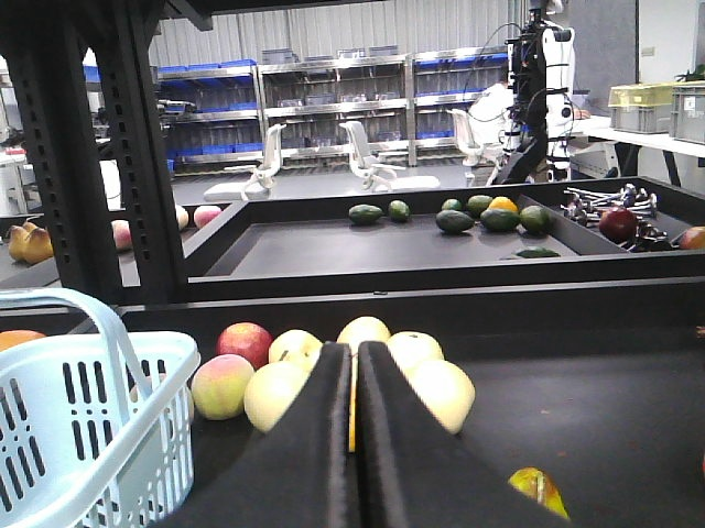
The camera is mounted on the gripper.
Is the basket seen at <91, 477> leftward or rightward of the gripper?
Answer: left
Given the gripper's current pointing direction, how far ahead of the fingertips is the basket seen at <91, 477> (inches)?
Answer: 6.5 inches
